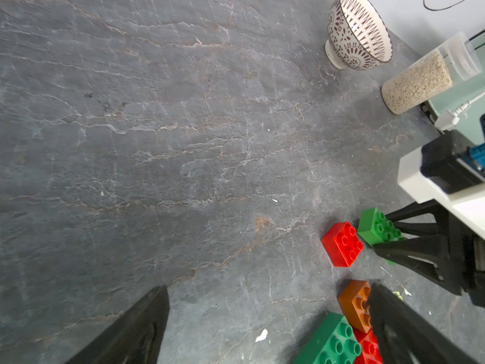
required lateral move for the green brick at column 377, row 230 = Right
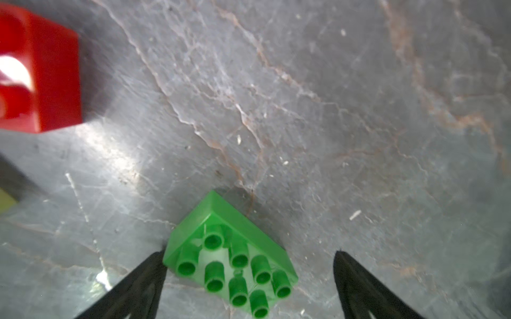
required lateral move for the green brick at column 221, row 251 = Left
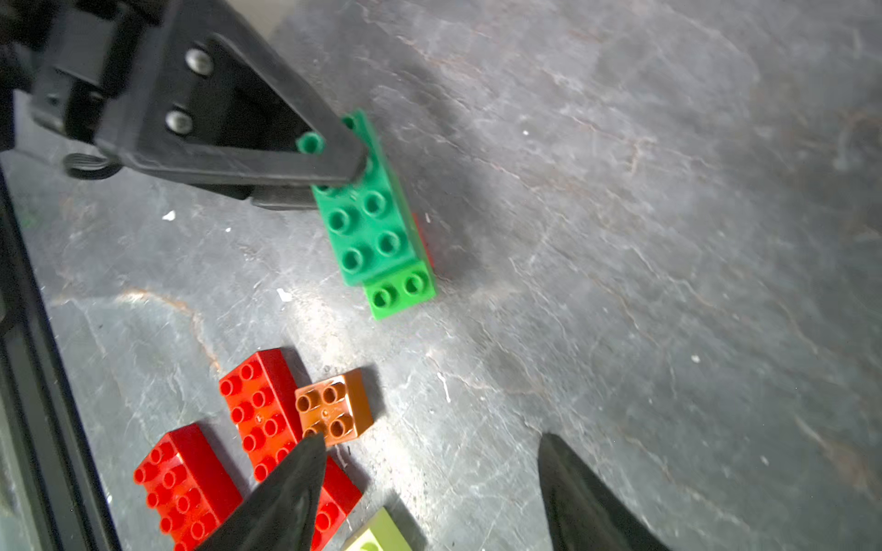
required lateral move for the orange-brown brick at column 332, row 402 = Left
